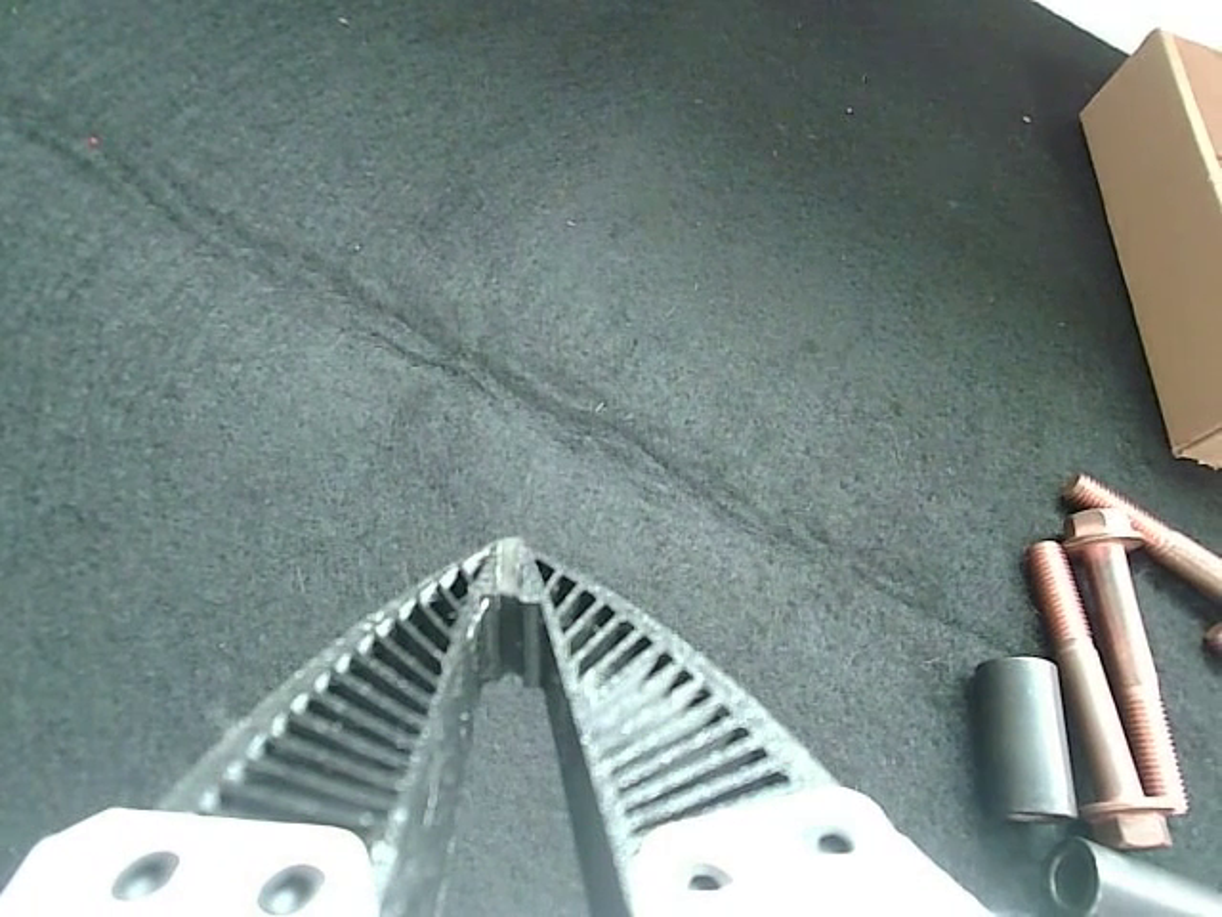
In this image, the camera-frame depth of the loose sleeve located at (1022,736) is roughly 190mm.
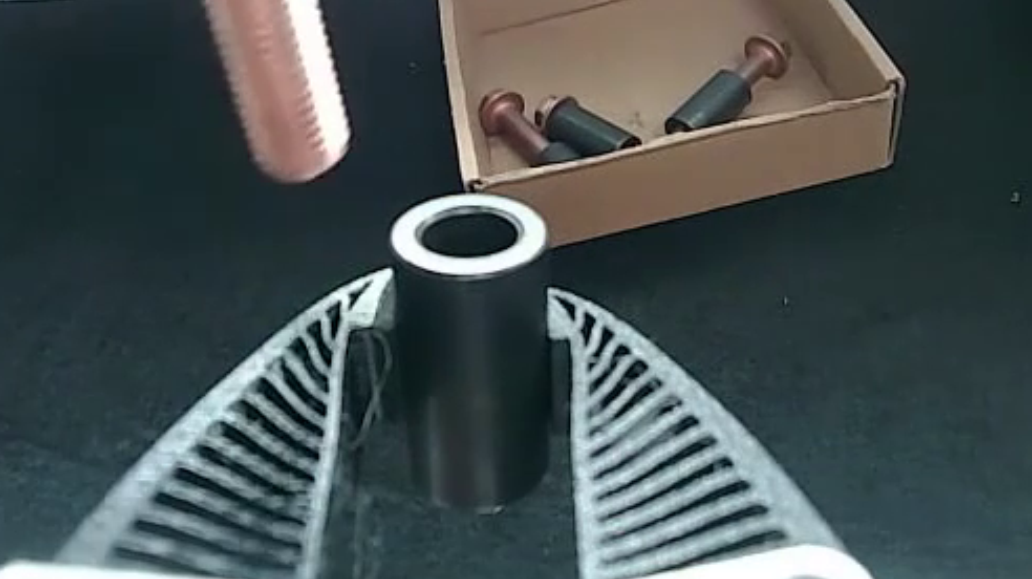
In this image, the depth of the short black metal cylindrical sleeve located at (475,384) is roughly 113mm.
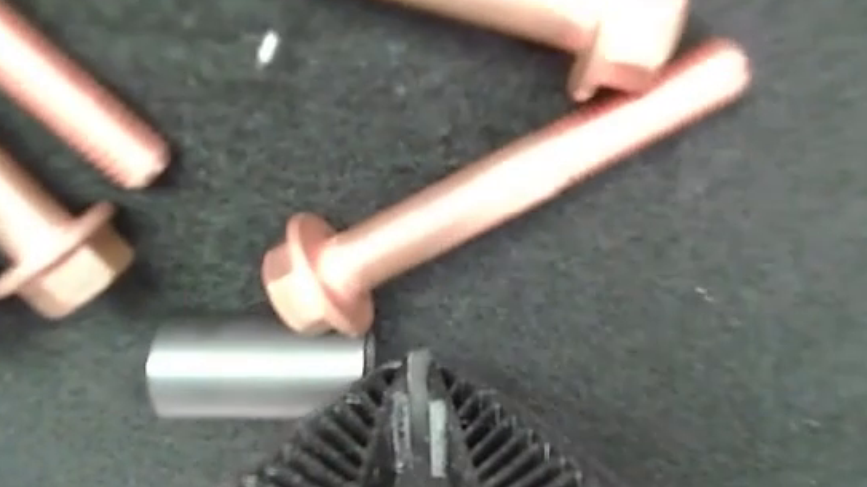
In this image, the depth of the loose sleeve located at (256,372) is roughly 121mm.
